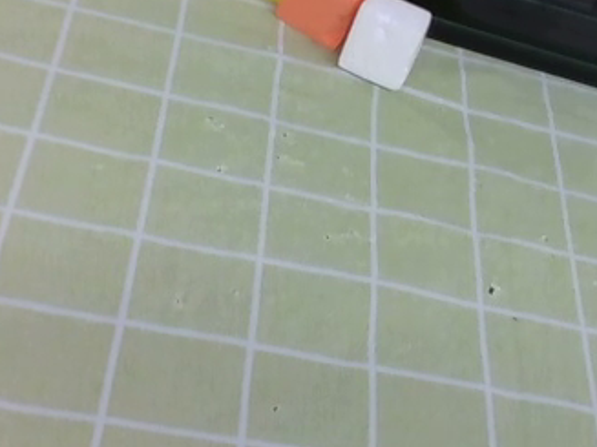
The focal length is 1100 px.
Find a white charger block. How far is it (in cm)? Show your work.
Pixel: (389, 28)
Opposite edges: (368, 79), (401, 0)
Size in the image = sqrt((401 - 368)**2 + (79 - 0)**2) = 86 px
Real size ~ 4.1 cm
Distance from the camera = focal length * real size / size in the image = 1100 * 4.1 / 86 = 52.4 cm
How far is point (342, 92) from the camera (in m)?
0.525
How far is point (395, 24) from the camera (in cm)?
51.9
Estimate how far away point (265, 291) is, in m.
0.431
